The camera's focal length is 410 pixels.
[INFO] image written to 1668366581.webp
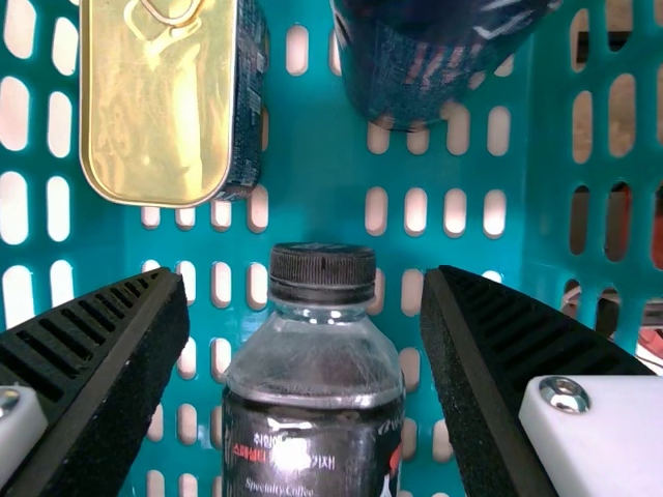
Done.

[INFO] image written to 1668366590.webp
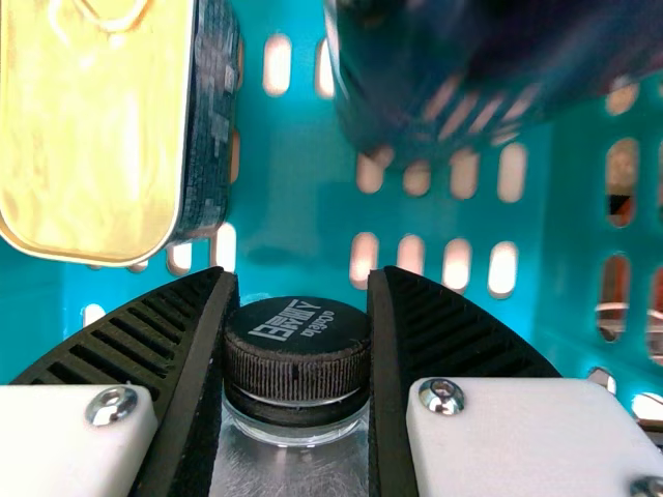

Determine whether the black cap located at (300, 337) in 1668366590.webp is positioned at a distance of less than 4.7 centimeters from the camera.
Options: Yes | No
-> No
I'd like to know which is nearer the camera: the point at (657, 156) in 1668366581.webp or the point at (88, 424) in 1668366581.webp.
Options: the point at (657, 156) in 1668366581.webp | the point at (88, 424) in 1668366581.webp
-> the point at (88, 424) in 1668366581.webp
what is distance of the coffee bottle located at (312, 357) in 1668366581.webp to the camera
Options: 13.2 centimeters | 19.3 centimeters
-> 13.2 centimeters
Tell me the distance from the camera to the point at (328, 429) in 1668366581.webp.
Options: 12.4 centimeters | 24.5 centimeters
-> 12.4 centimeters
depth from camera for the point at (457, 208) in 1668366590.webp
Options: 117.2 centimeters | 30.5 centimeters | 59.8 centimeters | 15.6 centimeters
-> 15.6 centimeters
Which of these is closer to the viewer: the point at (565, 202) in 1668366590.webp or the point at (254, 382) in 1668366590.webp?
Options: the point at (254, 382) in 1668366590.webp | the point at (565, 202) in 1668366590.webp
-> the point at (254, 382) in 1668366590.webp
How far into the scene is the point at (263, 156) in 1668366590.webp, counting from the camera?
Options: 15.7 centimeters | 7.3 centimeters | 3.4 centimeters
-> 15.7 centimeters
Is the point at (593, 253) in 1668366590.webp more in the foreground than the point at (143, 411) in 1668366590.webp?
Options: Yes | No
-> No
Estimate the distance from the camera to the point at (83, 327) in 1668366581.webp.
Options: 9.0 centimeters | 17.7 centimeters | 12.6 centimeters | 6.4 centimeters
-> 9.0 centimeters
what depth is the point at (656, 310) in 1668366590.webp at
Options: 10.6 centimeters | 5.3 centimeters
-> 10.6 centimeters
